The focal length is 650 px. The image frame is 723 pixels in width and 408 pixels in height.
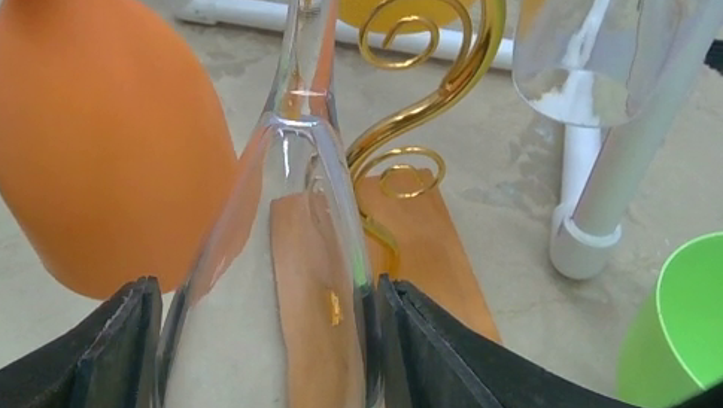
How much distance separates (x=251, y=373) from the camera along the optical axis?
125 mm

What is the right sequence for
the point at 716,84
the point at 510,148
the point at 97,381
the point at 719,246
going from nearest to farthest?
the point at 97,381 < the point at 719,246 < the point at 510,148 < the point at 716,84

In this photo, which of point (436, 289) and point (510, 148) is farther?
point (510, 148)

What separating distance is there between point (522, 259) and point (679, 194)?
134 mm

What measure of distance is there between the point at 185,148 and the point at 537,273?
30.7 cm

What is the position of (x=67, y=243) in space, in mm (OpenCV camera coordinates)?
(-93, 13, 196)

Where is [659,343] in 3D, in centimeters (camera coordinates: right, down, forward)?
(10.2, 4.7, 24.0)

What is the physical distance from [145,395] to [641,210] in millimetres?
441

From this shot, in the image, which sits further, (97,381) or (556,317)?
(556,317)

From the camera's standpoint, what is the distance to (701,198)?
490 millimetres

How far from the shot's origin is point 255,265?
125 mm

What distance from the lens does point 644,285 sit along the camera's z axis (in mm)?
443

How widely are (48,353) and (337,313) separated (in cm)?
5.6

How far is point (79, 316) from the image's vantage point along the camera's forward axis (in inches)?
16.02

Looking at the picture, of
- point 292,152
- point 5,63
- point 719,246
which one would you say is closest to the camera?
point 292,152

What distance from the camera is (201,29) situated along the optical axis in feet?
1.954

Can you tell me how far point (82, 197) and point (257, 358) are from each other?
8.7 cm

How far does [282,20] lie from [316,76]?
1.562 ft

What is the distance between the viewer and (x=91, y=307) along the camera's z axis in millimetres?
412

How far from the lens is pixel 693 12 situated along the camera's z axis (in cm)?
26.9

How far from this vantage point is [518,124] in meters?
0.530

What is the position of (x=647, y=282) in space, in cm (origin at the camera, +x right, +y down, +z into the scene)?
(18.2, 4.9, 44.4)
